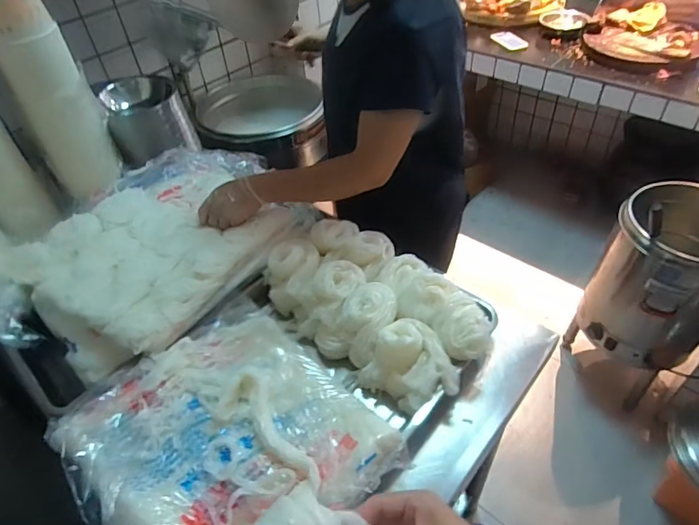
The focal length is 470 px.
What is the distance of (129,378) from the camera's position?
718 millimetres

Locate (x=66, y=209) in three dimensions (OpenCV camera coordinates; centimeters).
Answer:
(-61.2, -11.6, 101.9)

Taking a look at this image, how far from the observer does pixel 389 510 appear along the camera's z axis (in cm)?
36.6

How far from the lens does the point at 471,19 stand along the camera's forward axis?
1868 millimetres

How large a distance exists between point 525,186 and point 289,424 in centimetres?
209.4

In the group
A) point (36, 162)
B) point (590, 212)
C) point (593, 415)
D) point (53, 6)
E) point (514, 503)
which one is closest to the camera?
point (36, 162)

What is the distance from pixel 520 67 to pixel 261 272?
1.362 metres

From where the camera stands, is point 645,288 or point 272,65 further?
point 272,65

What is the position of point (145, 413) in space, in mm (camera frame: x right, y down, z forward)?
(-293, 216, 675)

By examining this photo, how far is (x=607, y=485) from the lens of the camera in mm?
1440

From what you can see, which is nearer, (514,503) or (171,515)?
(171,515)

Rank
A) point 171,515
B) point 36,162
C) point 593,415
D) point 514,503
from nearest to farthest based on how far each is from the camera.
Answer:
point 171,515
point 36,162
point 514,503
point 593,415

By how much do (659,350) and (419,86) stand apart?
3.518 feet

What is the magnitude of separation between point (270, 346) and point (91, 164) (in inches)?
22.93

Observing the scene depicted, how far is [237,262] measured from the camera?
0.848 metres

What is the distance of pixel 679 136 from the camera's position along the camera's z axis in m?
1.847

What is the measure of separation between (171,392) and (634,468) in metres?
1.389

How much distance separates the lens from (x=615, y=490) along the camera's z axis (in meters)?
1.413

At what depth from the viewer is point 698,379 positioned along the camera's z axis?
4.412ft

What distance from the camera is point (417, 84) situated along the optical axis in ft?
2.494

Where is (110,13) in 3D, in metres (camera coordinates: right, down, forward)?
(-0.650, -0.679, 1.283)

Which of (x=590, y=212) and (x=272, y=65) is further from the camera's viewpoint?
(x=590, y=212)

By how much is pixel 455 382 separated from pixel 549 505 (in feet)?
2.971
